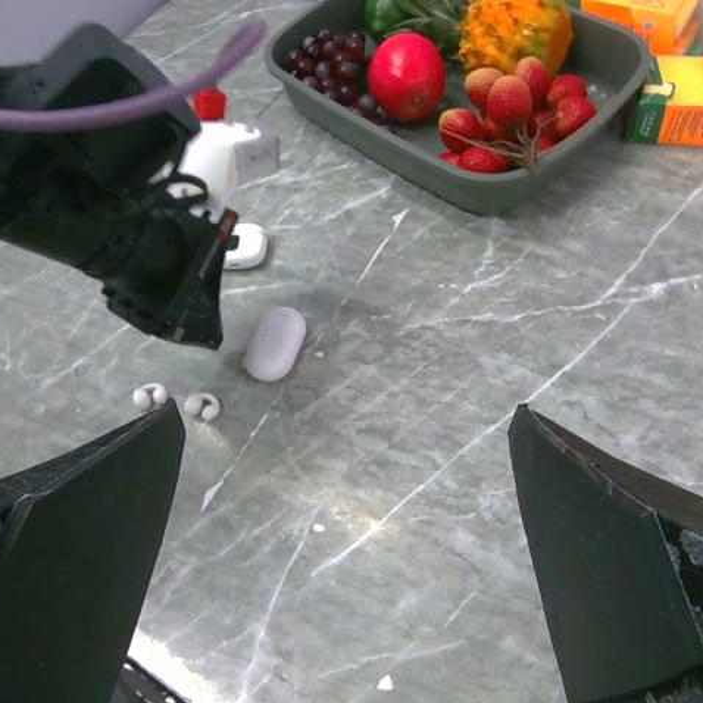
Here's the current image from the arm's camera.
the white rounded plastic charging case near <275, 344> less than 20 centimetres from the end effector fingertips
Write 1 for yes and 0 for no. 0
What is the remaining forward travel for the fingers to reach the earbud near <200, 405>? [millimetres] around 180 millimetres
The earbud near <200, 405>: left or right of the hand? left
